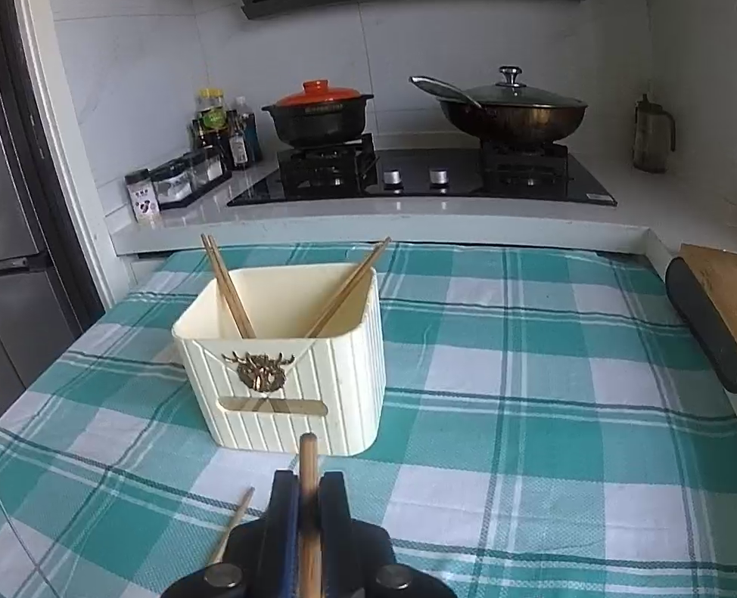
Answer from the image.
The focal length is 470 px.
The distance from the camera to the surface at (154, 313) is 66.5 cm.
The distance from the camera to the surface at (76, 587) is 26.5 cm.
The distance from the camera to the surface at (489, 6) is 102.0 cm.
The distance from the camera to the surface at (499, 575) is 27.6 cm.
